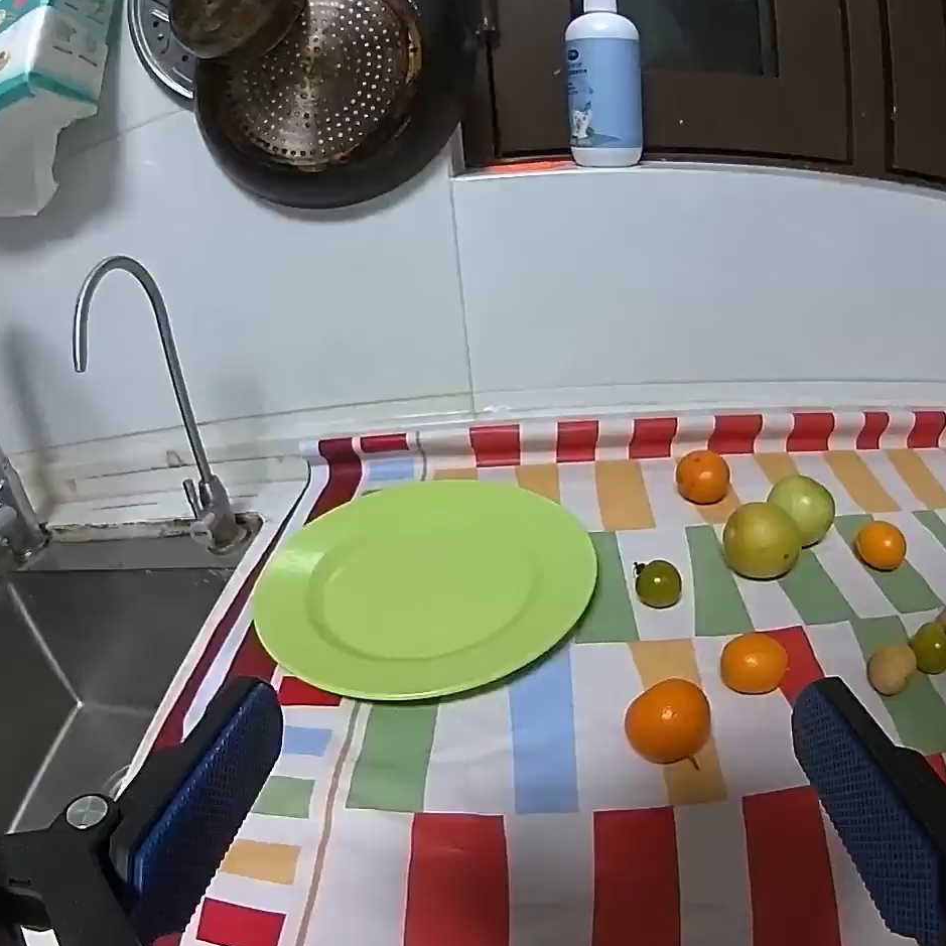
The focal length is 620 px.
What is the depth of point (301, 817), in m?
0.250
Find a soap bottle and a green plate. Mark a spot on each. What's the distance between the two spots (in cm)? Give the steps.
Soap bottle: pixel (602, 40), depth ≈ 37.8 cm
Green plate: pixel (429, 586), depth ≈ 39.4 cm
Gap across the image ≈ 42.9 cm
Depth gap = 39.4 - 37.8 = 1.6 cm
Distance = √(gap across the image² + depth gap²) = √(42.9² + 1.6²) = 42.9 cm
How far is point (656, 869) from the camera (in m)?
0.223
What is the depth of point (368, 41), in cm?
33.5
